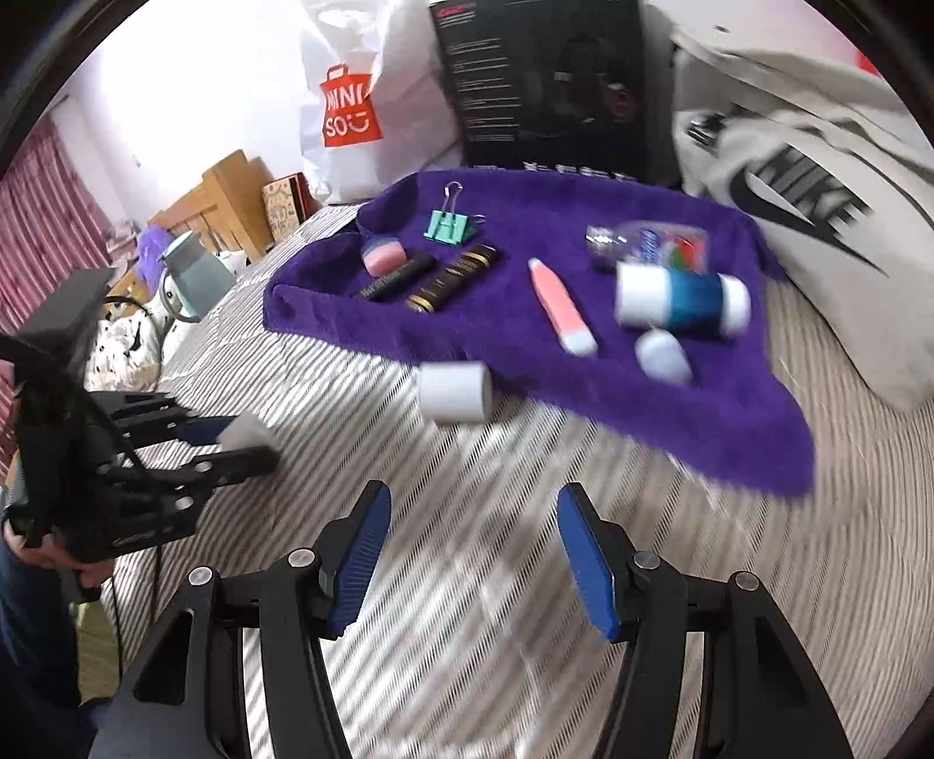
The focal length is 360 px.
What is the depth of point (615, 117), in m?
0.241
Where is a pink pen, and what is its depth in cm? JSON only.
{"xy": [575, 338], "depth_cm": 18.1}
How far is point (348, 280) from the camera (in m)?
0.283
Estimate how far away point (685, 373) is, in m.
0.150
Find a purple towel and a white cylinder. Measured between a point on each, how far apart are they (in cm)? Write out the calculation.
Purple towel: at (734, 425), depth ≈ 11.5 cm
White cylinder: at (455, 391), depth ≈ 16.6 cm
Gap across the image ≈ 11.2 cm
Depth gap = 16.6 - 11.5 = 5.1 cm
Straight-line distance = √(gap across the image² + depth gap²) = √(11.2² + 5.1²) = 12.3 cm
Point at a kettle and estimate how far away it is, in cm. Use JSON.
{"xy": [196, 275], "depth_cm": 51.1}
